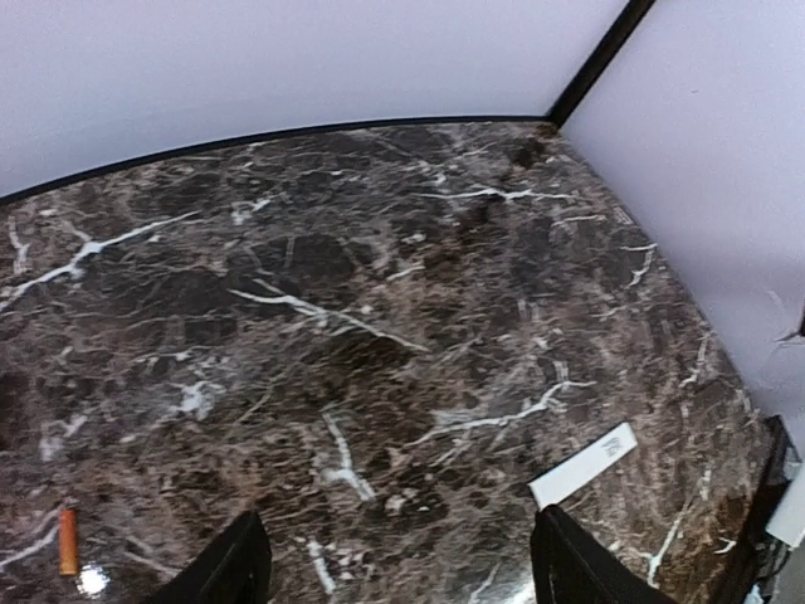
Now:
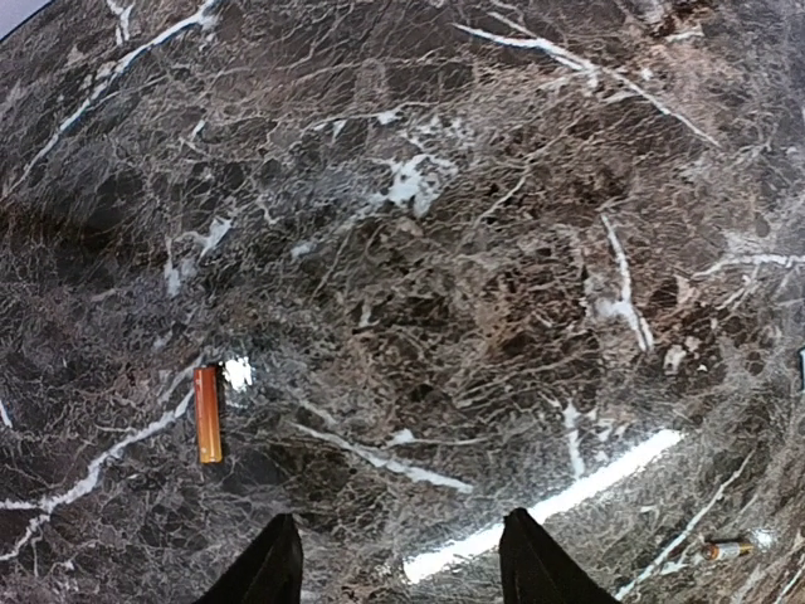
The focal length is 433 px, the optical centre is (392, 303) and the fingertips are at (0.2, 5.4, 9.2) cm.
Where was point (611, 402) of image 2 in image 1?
[346, 537]
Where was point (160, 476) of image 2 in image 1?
[31, 587]
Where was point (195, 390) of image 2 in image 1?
[60, 525]
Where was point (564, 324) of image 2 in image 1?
[299, 486]
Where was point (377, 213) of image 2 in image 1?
[174, 418]
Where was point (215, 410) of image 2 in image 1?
[73, 539]
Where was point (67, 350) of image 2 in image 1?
out of view
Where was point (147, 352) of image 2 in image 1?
[27, 497]
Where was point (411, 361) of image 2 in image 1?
[198, 512]
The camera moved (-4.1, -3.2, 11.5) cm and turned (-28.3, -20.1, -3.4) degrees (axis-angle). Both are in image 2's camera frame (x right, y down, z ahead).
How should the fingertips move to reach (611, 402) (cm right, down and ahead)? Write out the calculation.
Match in image 1: (346, 537)
Lens distortion: too large to triangulate
Estimated depth ~ 18.8 cm
Right of the camera ~ 10.7 cm
Down from the camera ~ 4.8 cm
From the fingertips = (right, down, depth) - fingertips = (10.7, 4.8, 18.8) - (0.2, 5.4, 9.2) = (10.5, -0.6, 9.6) cm
Between the fingers? no
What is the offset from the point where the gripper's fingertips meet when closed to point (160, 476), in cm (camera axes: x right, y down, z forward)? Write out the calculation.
Match in image 1: (31, 587)
Lens distortion: too large to triangulate
Estimated depth ~ 17.9 cm
Right of the camera ~ -11.3 cm
Down from the camera ~ 8.4 cm
From the fingertips = (right, down, depth) - fingertips = (-11.3, 8.4, 17.9) - (0.2, 5.4, 9.2) = (-11.5, 3.0, 8.7) cm
Between the fingers? no
